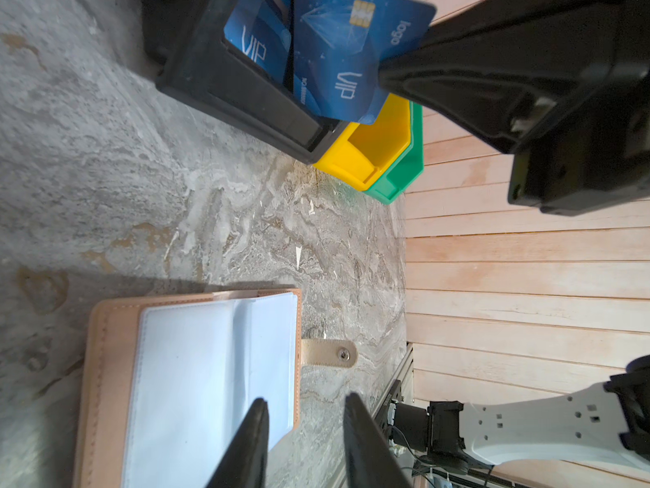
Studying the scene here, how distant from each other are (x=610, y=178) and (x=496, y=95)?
61mm

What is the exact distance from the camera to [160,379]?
10.8 centimetres

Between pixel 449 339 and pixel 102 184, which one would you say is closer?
pixel 102 184

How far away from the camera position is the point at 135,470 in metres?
0.097

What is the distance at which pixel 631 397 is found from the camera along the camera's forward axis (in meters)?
0.290

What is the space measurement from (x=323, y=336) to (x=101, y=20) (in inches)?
10.32

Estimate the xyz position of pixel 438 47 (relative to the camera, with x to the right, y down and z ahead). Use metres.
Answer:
(0.047, -0.077, 0.123)

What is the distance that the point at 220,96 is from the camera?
0.391 ft

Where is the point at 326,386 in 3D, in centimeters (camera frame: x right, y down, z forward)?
(0.0, 13.9, 28.5)

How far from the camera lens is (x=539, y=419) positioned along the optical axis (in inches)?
13.83

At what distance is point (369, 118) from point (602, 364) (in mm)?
805

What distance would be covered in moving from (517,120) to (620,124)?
0.035m

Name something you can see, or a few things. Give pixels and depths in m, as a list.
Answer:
- blue card (341, 58): 0.139 m

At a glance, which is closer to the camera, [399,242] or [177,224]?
[177,224]

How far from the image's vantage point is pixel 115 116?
0.363ft

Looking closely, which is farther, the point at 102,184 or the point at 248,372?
the point at 248,372

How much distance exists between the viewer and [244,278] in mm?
179

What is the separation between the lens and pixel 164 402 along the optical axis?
0.359ft
